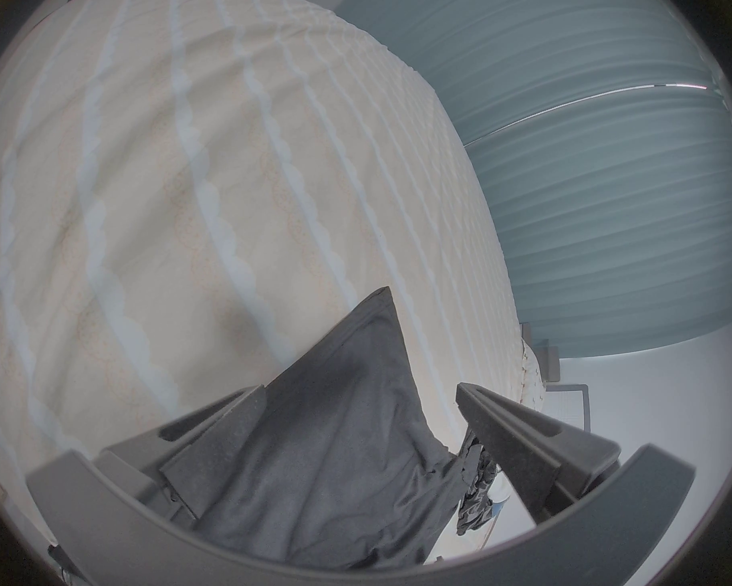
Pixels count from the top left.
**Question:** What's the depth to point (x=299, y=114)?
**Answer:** Close to 6.6 in.

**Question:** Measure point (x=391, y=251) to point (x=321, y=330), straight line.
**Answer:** 5.1 in

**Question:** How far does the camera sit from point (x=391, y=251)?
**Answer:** Point (x=391, y=251) sits about 9.5 in away.

